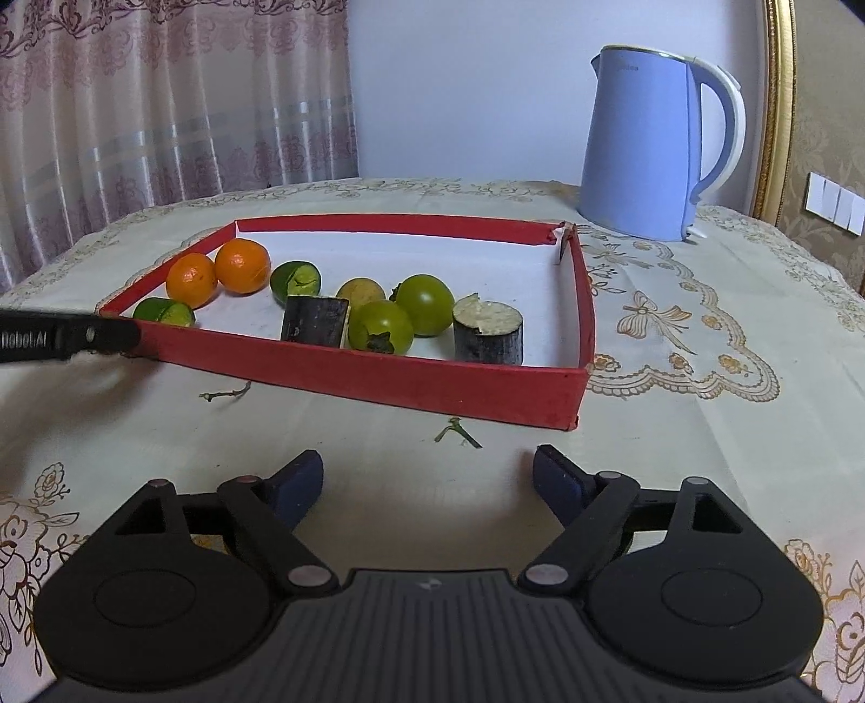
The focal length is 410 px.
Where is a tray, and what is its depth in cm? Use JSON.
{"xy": [514, 262], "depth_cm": 31.6}
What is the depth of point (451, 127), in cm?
107.2
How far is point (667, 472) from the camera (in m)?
0.152
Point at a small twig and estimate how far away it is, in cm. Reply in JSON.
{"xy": [232, 393], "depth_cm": 20.0}
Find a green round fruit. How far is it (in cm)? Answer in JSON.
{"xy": [427, 301], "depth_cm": 22.2}
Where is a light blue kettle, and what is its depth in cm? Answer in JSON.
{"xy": [644, 186], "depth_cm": 37.9}
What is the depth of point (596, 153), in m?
0.409
